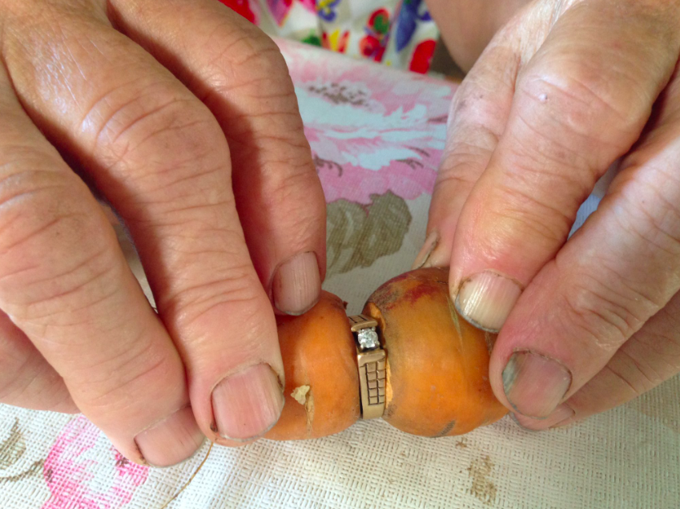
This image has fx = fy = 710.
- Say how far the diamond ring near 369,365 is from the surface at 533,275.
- around 3.5cm
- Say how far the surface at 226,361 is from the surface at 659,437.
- around 9.0cm
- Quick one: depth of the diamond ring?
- around 13.7cm
